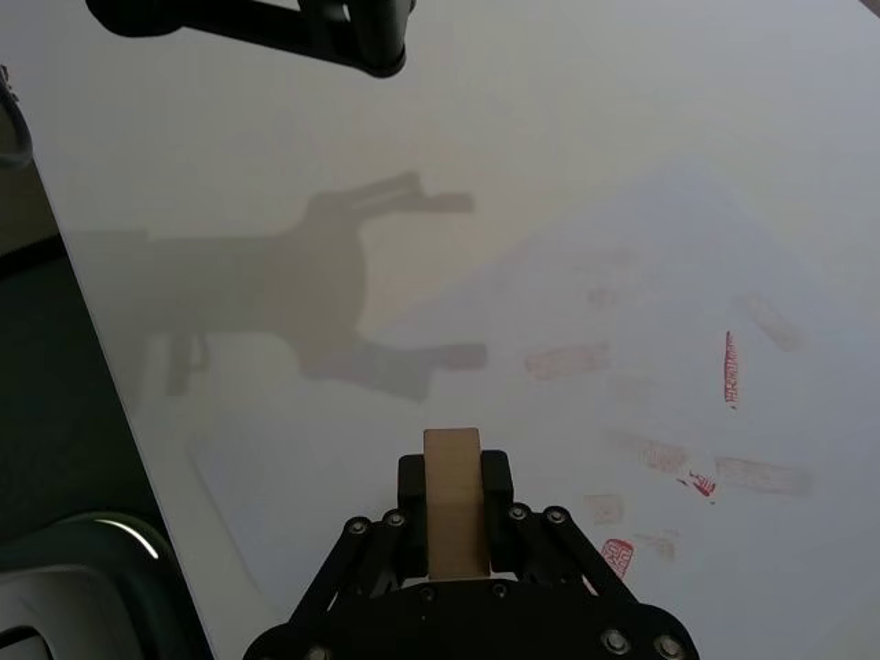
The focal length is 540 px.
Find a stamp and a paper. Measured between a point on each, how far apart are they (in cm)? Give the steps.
Stamp: at (579, 358), depth: about 26.3 cm
Paper: at (674, 391), depth: about 25.7 cm
Difference across the image: about 4.7 cm
Depth difference = 26.3 - 25.7 = 0.6 cm
Straight-line distance = sqrt(difference across the image^2 + depth difference^2) = sqrt(4.7^2 + 0.6^2) = 4.7 cm
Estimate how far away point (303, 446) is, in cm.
24.5
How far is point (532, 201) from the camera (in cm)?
29.4
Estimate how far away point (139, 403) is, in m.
0.251
